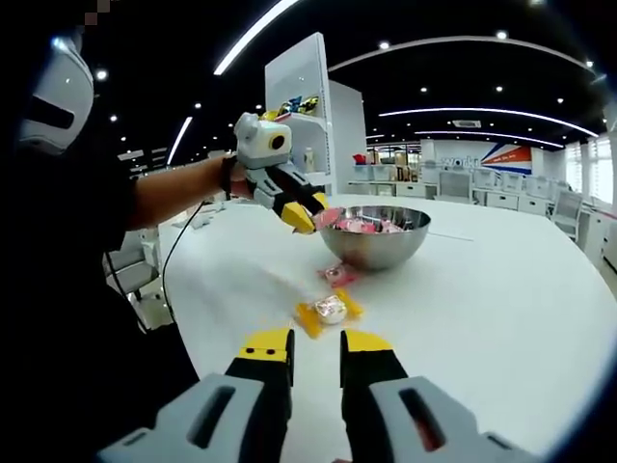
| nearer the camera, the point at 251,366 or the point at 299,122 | The point at 251,366 |
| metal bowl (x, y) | 374,239 |
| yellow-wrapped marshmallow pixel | 330,312 |
